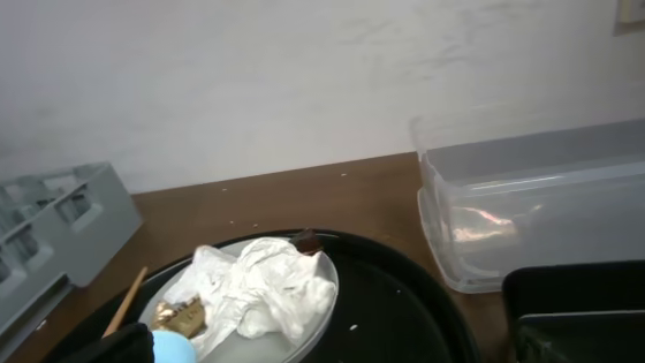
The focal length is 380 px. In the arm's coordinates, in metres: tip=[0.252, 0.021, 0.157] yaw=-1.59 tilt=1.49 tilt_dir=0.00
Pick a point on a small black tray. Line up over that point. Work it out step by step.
Small black tray: at (407, 358)
Going straight down, the gripper lands: below the picture
Error right in the picture ≈ 0.026 m
Error up in the picture ≈ 0.121 m
Picture right, in the arm's axes = (cos(yaw), sin(yaw)) = (cos(-1.59), sin(-1.59)) = (-0.019, -1.000)
Picture up, in the arm's axes = (-sin(yaw), cos(yaw)) = (1.000, -0.019)
Move = error right · picture right + error up · picture up = 0.026 · (-0.019, -1.000) + 0.121 · (1.000, -0.019) = (0.121, -0.028) m
Goal = tip + move = (0.252, 0.021) + (0.121, -0.028) = (0.373, -0.007) m
Length of the move = √(0.121² + (-0.028)²) = 0.124 m
Lined up before the move (within 0.02 m)? 0.124 ≥ 0.02, so no
